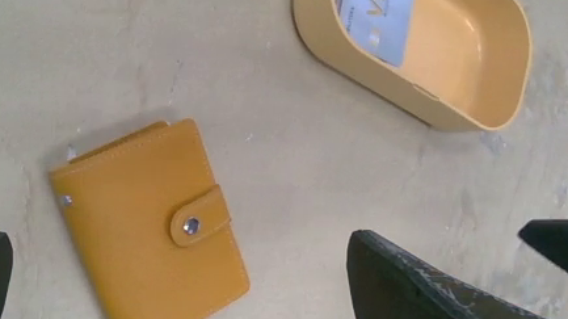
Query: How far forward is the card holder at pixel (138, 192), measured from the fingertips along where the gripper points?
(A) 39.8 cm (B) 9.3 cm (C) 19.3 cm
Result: (B)
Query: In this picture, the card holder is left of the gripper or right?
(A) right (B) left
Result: (B)
